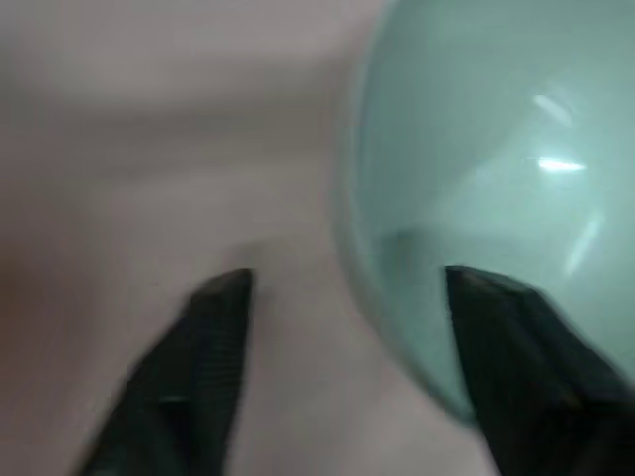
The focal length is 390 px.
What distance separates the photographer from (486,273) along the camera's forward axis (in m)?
0.090

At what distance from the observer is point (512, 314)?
72mm

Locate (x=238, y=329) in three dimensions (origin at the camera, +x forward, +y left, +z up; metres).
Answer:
(0.084, 0.016, -0.020)

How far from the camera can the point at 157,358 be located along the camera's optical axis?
0.067m

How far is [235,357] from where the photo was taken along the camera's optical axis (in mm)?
82

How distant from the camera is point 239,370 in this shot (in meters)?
0.083

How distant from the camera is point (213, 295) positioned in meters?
0.081

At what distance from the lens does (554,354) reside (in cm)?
6.3

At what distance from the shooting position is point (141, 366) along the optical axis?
6.7cm

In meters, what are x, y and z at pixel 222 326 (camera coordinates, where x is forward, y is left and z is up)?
(0.075, 0.017, -0.017)

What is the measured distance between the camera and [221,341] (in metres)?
0.074

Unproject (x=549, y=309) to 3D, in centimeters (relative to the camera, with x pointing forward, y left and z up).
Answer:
(7.2, -4.4, -1.3)

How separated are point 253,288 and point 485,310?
51mm
